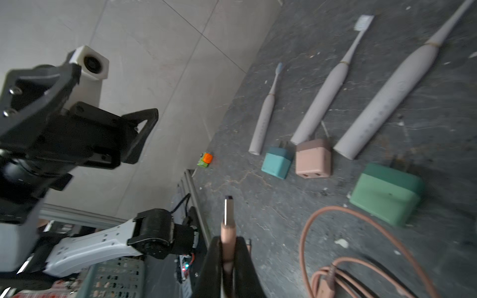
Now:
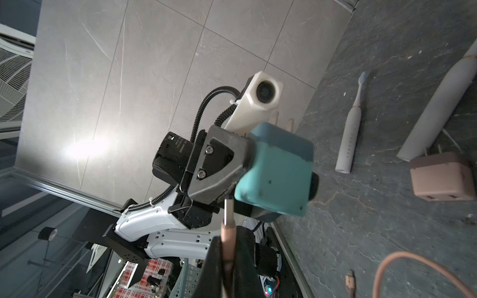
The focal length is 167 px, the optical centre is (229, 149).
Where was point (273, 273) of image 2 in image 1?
[189, 250]
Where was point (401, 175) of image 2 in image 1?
[291, 157]
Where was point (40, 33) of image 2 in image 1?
out of view
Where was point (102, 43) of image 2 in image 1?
out of view
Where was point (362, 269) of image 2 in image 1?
[257, 238]
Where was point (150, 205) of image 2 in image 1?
moved
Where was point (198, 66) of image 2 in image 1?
[112, 17]
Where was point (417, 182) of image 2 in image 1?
[299, 163]
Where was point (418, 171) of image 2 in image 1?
[300, 154]
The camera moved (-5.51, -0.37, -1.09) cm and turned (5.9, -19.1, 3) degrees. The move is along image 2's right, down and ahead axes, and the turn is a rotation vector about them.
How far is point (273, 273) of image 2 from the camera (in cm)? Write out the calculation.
Match in image 1: (189, 250)
Lens distortion: small, but non-square pixels can throw off triangulation
Depth by eye ≈ 39.0 cm
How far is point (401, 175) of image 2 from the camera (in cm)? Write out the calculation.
Match in image 1: (291, 157)
Lens distortion: small
Corrected for the turn = (291, 157) rotated by (-5.9, 19.1, -3) degrees = (369, 172)
Disparity in x = 369 - 401 = -32 px
Pixels from centre = 369 - 229 = 140 px
Depth = (focal length × move right - pixels from centre × move ahead) / disparity = (167 × (-5.51) - 140 × (-1.09)) / (-32) = (-920.17 - (-152.6)) / (-32) = -767.57 / (-32) = 24.0 cm
